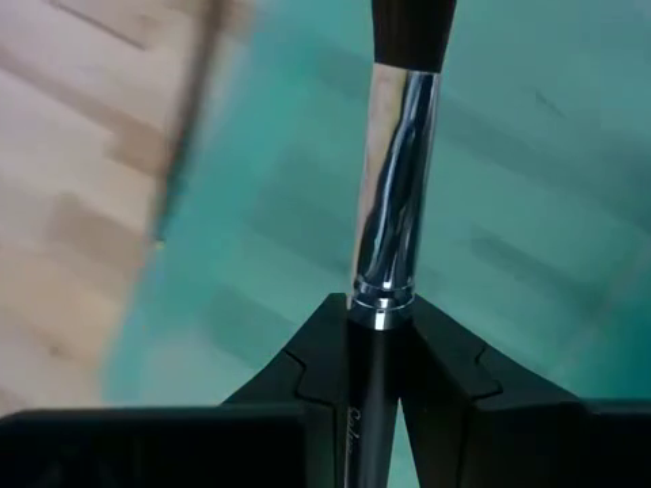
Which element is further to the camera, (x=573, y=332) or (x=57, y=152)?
(x=57, y=152)

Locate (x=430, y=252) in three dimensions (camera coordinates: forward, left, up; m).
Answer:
(0.209, -0.050, -0.004)

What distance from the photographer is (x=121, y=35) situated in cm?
22.4

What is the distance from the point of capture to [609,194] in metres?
0.19

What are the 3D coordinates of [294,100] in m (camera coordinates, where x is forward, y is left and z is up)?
(0.211, 0.014, 0.069)

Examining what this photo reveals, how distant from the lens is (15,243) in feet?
0.85

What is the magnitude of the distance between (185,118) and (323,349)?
184 mm

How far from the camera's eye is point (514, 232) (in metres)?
0.20

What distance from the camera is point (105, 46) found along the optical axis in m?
0.23

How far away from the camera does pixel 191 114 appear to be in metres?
0.22

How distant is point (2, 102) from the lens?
0.803 feet

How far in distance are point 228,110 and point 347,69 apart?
0.06m

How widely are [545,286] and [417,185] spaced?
5.94 inches

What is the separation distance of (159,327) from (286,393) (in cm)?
20.7

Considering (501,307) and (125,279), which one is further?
(125,279)

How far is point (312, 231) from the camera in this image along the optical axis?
0.723ft

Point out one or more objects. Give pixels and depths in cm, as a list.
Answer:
- dark-handled brush (396, 176): 7.9 cm

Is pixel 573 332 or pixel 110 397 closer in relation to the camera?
pixel 573 332
